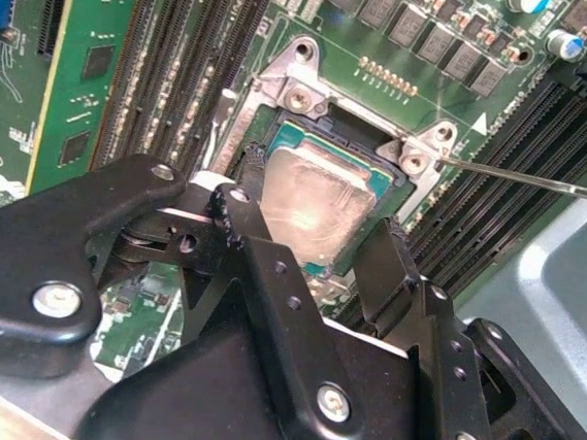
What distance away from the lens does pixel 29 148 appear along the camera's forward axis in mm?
148

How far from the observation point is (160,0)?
119 mm

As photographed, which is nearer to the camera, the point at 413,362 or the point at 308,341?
the point at 308,341

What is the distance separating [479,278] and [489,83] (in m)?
0.087

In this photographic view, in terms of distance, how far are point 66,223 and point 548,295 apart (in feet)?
0.539

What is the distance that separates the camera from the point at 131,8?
0.382ft

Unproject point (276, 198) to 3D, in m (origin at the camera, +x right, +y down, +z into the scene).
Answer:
(-0.006, -0.008, 0.146)

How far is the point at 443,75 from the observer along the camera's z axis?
132 millimetres

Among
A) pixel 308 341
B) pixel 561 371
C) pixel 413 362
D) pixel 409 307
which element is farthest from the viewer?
pixel 561 371

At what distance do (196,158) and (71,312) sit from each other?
9.7cm

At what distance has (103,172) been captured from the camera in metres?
0.090

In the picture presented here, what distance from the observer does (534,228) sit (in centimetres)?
16.5

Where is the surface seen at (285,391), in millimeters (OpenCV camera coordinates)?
(-1, 26, 61)

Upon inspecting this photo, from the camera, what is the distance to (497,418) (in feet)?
0.310

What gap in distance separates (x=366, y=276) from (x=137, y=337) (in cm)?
12.8

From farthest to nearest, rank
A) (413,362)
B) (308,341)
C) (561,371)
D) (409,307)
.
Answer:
(561,371) > (409,307) > (413,362) > (308,341)

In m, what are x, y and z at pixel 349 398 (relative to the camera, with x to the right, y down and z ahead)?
(0.009, 0.028, 0.063)

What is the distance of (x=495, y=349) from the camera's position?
104 millimetres

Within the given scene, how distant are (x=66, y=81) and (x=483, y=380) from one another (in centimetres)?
13.2

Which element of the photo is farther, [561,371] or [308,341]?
[561,371]

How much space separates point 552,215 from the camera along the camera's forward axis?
0.162 metres

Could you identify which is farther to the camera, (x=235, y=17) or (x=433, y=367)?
(x=235, y=17)

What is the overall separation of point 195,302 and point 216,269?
10mm
